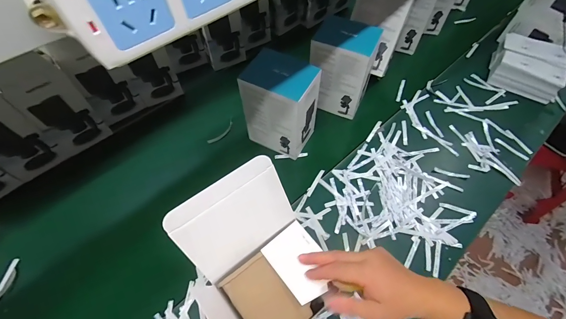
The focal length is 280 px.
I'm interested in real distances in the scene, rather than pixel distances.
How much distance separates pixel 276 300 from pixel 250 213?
125 mm

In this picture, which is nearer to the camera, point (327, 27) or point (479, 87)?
point (327, 27)

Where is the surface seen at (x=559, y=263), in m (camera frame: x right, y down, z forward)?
(1.265, 0.473, 1.245)

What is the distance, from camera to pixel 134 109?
82.5 cm

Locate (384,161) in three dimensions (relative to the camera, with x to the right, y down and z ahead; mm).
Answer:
(272, 5, 740)

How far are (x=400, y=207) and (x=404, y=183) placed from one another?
0.068 m

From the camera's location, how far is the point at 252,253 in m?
0.407

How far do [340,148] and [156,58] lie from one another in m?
0.652

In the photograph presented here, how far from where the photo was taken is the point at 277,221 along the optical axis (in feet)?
1.349

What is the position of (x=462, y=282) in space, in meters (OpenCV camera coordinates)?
(0.814, 0.555, 1.248)

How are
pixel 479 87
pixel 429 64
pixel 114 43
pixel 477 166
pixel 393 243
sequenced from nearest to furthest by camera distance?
pixel 114 43, pixel 393 243, pixel 477 166, pixel 479 87, pixel 429 64

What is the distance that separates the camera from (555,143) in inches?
40.63

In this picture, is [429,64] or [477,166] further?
[429,64]

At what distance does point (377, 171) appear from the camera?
28.55 inches

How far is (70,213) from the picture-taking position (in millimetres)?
706

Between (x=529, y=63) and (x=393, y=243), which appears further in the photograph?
(x=529, y=63)

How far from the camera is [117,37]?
0.147 m

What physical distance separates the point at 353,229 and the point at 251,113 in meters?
0.364

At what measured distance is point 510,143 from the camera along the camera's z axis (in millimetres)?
756

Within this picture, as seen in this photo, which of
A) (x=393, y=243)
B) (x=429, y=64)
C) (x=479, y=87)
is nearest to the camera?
(x=393, y=243)

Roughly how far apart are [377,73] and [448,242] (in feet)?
1.627

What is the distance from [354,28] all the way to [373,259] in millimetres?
550

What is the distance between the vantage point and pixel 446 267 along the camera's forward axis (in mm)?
605
